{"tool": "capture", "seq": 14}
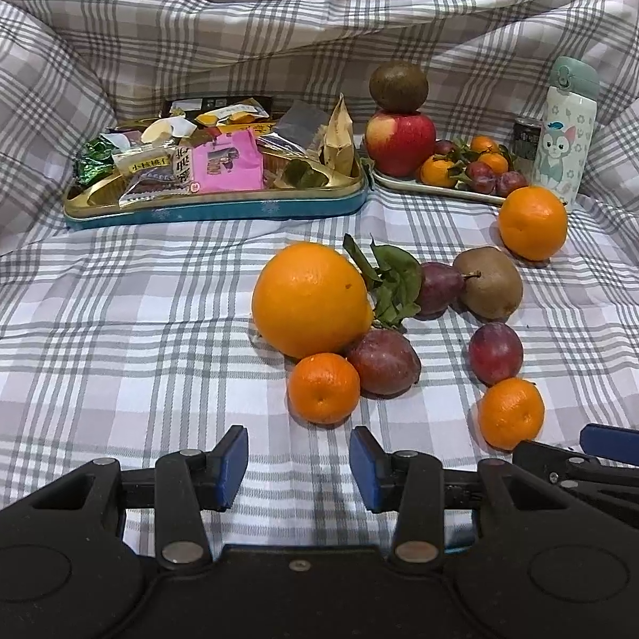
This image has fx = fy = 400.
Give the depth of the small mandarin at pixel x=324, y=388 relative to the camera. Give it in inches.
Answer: 8.1 inches
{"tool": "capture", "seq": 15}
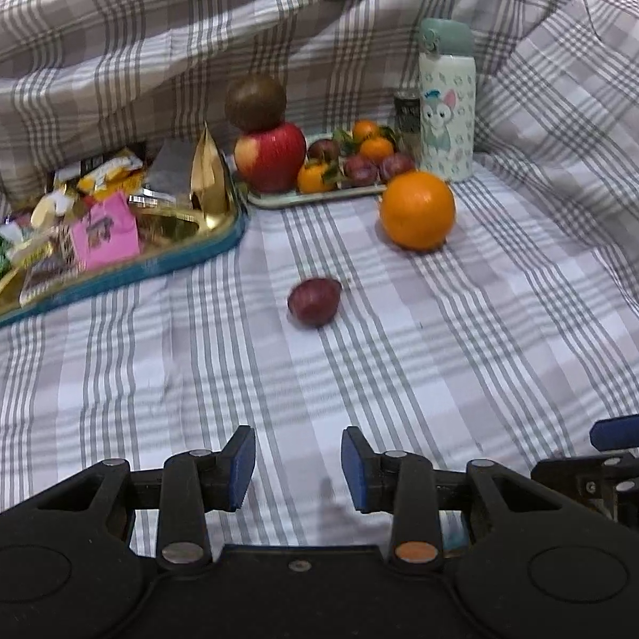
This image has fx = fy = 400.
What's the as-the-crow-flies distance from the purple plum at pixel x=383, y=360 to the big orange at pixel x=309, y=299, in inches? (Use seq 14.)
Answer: 2.1 inches
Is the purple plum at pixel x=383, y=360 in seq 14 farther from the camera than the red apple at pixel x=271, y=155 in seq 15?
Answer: no
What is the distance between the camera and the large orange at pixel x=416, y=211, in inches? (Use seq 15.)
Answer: 12.1 inches
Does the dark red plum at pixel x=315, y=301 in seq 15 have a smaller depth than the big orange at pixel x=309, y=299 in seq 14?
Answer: no
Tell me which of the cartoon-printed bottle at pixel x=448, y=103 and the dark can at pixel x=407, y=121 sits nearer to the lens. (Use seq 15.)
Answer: the cartoon-printed bottle
